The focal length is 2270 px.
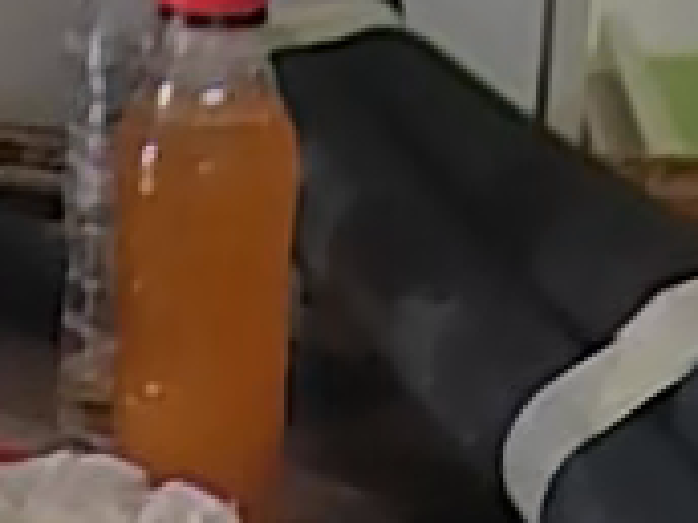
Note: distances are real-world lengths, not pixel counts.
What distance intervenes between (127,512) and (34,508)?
1.08 inches

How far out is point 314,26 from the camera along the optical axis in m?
0.81

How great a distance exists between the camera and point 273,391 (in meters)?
0.67

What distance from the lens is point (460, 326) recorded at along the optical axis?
0.64 m

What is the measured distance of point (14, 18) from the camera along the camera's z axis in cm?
113.6

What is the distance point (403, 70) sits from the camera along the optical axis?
80.4 cm

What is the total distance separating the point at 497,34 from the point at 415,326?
47.9 centimetres

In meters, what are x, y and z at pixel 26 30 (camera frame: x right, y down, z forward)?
(-0.162, -0.117, 1.138)

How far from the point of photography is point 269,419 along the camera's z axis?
67.2 centimetres

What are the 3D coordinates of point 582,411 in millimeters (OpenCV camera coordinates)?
(60, 39, 597)

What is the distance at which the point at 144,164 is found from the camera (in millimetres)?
632

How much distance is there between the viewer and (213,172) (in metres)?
0.63

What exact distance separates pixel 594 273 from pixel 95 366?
0.590 feet

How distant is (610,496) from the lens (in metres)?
0.57

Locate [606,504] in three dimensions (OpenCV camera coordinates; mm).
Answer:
(63, 60, 575)

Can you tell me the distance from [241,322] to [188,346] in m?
0.02
